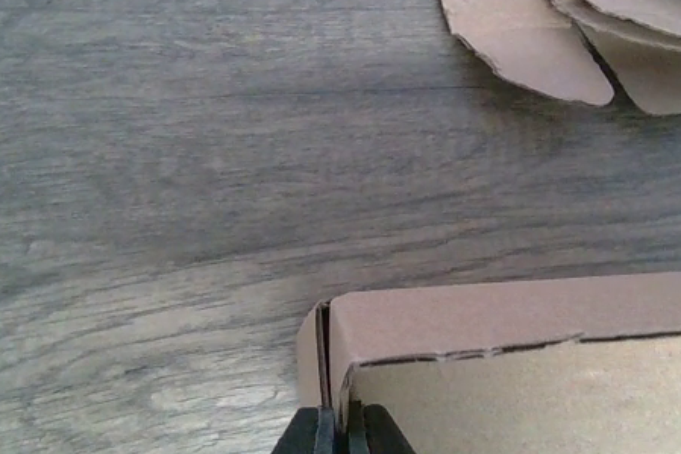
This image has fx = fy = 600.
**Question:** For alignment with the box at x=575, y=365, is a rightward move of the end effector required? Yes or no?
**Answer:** Yes

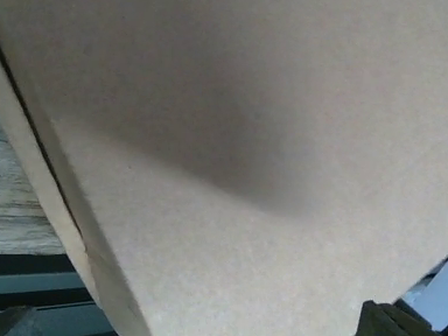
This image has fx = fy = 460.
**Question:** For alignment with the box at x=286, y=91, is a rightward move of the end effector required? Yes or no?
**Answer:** Yes

